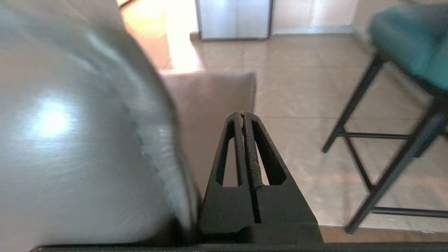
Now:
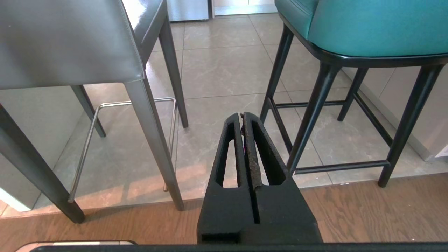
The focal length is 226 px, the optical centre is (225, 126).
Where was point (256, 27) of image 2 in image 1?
[316, 47]
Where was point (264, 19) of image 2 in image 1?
[324, 40]
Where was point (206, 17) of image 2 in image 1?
[265, 36]
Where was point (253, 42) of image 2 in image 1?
[313, 63]
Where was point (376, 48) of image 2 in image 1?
out of view
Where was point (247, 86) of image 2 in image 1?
[309, 109]
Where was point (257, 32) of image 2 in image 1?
[318, 53]
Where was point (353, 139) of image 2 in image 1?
[435, 181]
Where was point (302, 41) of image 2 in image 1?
[409, 76]
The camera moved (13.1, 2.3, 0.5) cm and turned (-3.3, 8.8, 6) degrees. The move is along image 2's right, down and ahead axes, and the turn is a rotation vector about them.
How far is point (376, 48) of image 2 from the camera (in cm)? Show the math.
Same point in image 1: out of view, so can't triangulate
Depth ≈ 43.8 cm
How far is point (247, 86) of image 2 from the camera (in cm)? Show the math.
Same point in image 1: (309, 109)
Lens distortion: small
Without the rotation = (309, 109) rotated by (3.3, -8.8, -6) degrees = (269, 90)
Parallax in x = 269 − 247 = 22 px
Pixels from centre = 269 − 225 = 44 px
Depth = (focal length × move right − pixels from centre × move ahead) ÷ parallax = (226 × 13.1 − 44 × 0.5) ÷ 22 = (2960.6 − 22) ÷ 22 = 2938.6 ÷ 22 = 133.6 cm
